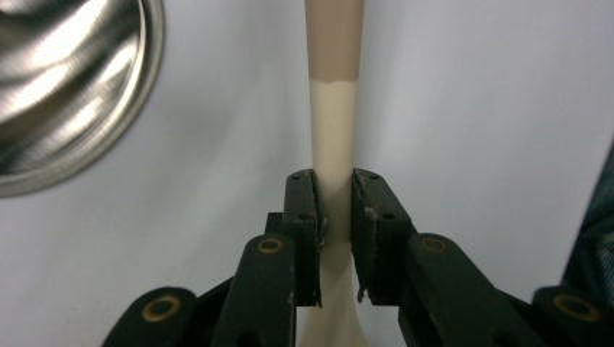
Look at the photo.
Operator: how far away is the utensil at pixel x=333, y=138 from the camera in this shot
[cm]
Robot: 9.1 cm
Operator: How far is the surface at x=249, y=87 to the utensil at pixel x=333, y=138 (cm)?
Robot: 7.1 cm
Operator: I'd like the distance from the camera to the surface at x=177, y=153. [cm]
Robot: 14.3 cm
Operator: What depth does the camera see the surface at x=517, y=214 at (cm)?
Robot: 13.9 cm
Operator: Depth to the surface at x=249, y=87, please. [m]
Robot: 0.146 m
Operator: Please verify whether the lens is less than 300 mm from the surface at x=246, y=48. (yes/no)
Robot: Yes
